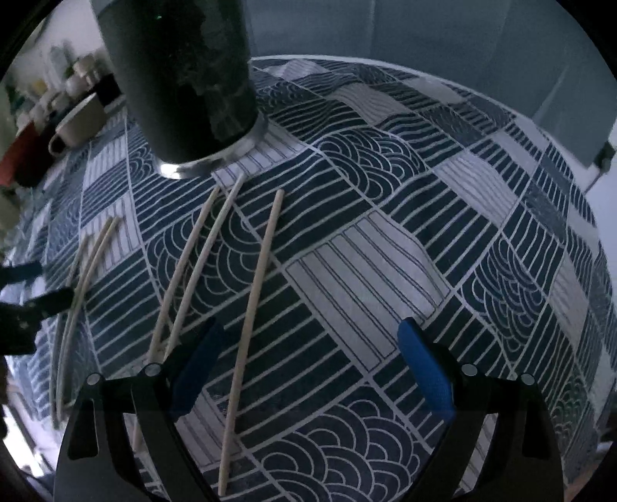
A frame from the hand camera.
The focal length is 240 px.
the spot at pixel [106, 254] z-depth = 0.140m
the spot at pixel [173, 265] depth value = 0.135m
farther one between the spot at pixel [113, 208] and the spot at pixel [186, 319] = the spot at pixel [113, 208]
